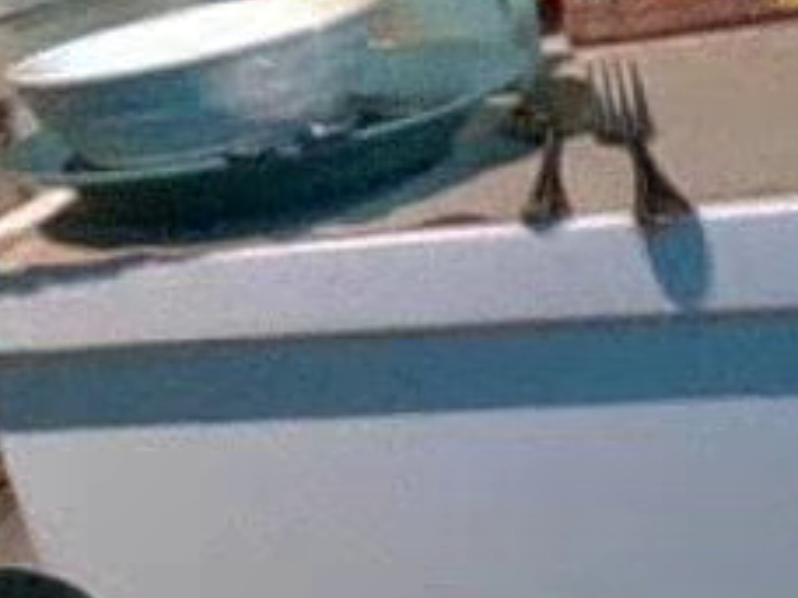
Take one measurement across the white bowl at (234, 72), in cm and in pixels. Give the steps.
Actual size ≈ 12.8 cm
Endpoints: (42, 118), (366, 42)
Apparent size = sqrt((366 - 42)^2 + (118 - 42)^2) = 333 px
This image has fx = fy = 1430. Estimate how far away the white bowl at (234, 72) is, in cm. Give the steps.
Distance from the camera = focal length * actual size / apparent size = 1430 * 12.8 / 333 = 55.0 cm
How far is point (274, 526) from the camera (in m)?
0.602
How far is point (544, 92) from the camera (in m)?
0.610
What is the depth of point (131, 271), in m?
0.544
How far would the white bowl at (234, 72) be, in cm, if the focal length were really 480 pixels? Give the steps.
Distance from the camera = focal length * actual size / apparent size = 480 * 12.8 / 333 = 18.5 cm
